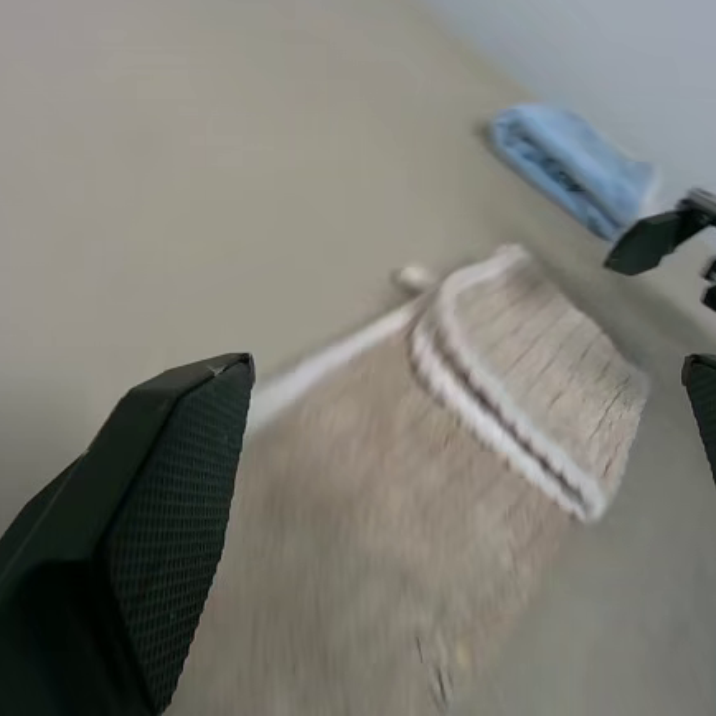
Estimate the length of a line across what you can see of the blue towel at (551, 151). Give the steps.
True size ≈ 14.7 cm
Edge pixels: (498, 115), (639, 210)
Size in pixels = √((639 − 498)² + (210 − 115)²) = 170 px
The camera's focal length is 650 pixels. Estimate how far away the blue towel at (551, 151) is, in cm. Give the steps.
Depth = focal length × true size ÷ size in pixels = 650 × 14.7 ÷ 170 = 56.2 cm
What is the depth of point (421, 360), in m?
0.274
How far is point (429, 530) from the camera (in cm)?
21.8
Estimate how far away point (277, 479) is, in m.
0.192
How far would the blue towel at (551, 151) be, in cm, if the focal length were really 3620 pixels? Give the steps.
Depth = focal length × true size ÷ size in pixels = 3620 × 14.7 ÷ 170 = 313.0 cm
